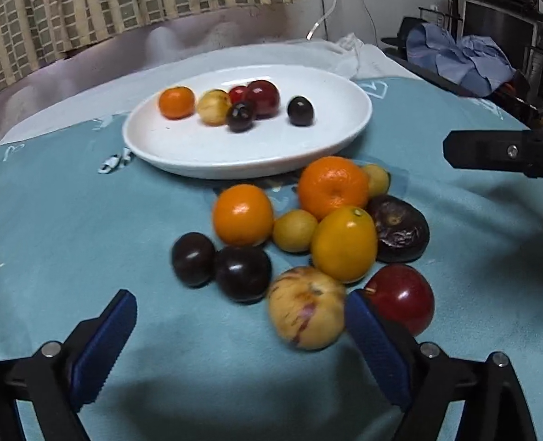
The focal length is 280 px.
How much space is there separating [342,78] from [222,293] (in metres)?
0.284

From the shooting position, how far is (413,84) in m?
0.316

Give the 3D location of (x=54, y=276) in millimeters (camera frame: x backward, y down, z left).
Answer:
(-157, 42, 154)

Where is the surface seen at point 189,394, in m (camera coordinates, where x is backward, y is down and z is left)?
(-0.113, 0.084, 0.037)

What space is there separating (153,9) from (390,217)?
40.25 inches

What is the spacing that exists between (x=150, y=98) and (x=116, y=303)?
11.33 inches

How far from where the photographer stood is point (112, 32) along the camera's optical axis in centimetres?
62.1

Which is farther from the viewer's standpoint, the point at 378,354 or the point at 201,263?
the point at 201,263

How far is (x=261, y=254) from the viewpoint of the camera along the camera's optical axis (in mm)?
145

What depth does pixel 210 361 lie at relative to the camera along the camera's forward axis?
0.412 ft

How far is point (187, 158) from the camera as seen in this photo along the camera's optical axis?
240 mm

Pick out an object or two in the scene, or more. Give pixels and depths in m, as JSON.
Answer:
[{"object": "streaked yellow fruit", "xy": [307, 307], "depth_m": 0.116}]

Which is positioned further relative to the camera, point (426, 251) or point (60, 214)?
point (60, 214)

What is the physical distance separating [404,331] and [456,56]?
116.4cm

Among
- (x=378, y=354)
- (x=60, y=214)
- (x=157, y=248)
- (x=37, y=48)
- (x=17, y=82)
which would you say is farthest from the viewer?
(x=17, y=82)

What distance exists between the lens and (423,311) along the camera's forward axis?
0.112 m

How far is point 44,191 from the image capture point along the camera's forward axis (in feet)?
0.754

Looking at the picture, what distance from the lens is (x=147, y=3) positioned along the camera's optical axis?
2.268 feet
